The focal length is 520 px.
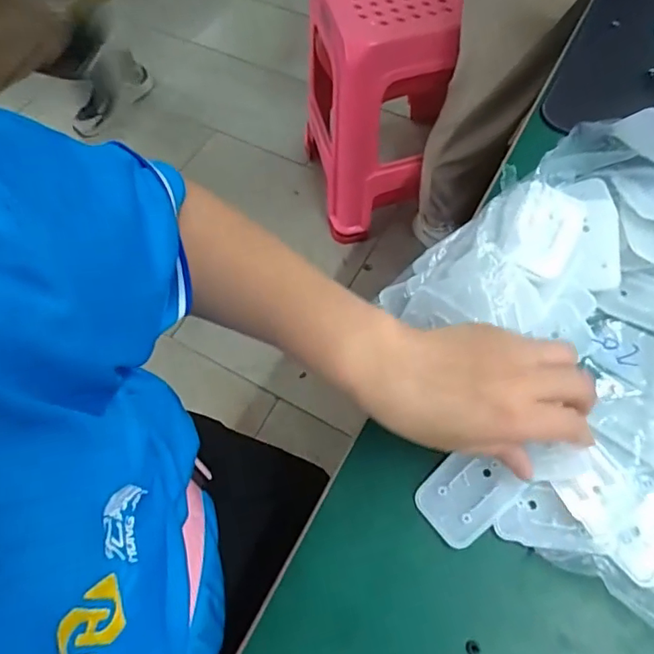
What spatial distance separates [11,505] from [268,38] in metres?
1.833

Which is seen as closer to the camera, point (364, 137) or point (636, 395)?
point (636, 395)

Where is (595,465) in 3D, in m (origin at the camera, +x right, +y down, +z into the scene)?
(0.166, 0.085, 0.321)

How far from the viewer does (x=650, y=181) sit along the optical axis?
374 mm

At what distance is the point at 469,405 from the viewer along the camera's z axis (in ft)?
0.859

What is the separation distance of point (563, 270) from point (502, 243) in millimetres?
51

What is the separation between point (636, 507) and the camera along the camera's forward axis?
0.311 meters

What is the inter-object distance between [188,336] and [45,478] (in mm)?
1050

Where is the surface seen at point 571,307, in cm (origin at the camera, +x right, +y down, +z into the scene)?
(17.3, -1.4, 36.0)

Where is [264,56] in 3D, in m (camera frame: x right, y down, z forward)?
(-0.208, -0.915, 1.683)

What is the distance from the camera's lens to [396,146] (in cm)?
154.8

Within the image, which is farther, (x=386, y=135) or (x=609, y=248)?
(x=386, y=135)

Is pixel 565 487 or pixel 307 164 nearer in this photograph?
pixel 565 487

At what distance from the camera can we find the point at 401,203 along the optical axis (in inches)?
46.89

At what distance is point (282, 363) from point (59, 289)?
38.80 inches

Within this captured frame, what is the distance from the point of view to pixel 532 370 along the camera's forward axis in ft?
0.900

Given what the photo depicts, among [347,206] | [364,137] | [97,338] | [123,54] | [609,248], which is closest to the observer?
[97,338]

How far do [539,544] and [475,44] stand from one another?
32.12 inches

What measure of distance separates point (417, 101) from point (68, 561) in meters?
1.454

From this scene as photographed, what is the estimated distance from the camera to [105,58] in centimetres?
138.8

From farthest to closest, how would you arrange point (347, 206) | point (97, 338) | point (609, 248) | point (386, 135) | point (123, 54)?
point (386, 135)
point (123, 54)
point (347, 206)
point (609, 248)
point (97, 338)

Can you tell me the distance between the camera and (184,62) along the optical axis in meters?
1.656

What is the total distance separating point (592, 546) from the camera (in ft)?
1.010
